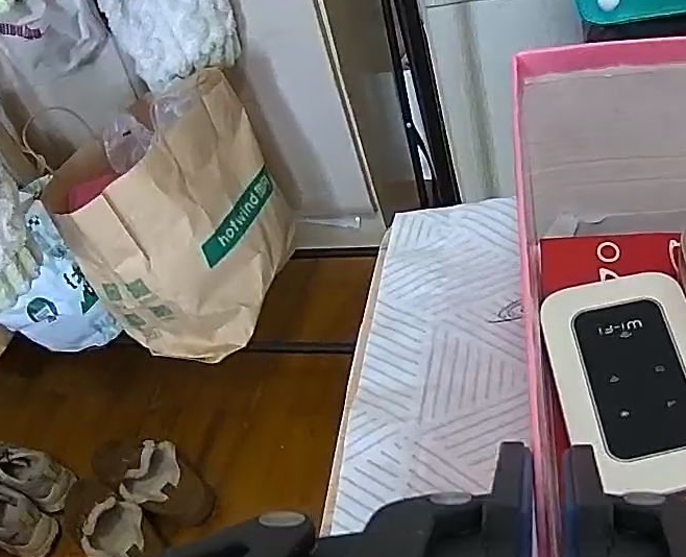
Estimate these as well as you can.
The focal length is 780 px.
Input: Tell me the distance from the viewpoint to the surface at column 509, row 300.
Output: Approx. 13.1 in.
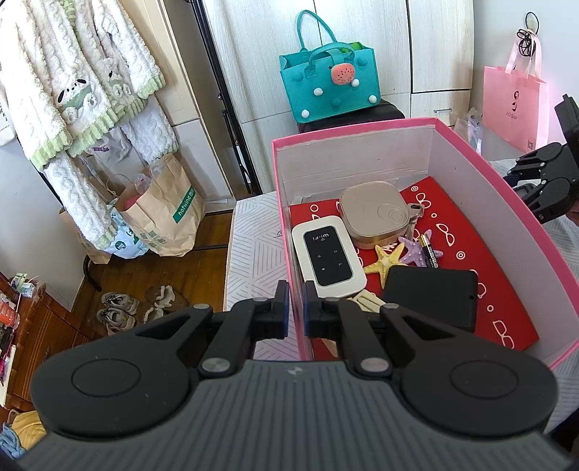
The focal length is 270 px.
Input: Tell me the distance from the viewpoint to the surface at column 164, row 174.
Output: Approx. 36.4 in.
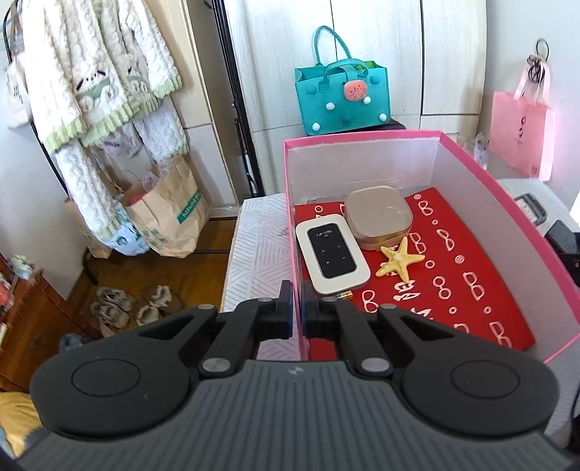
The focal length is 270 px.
Input: Tell me the distance from the viewpoint to the surface at column 471, row 144.
Output: Approx. 41.5 in.
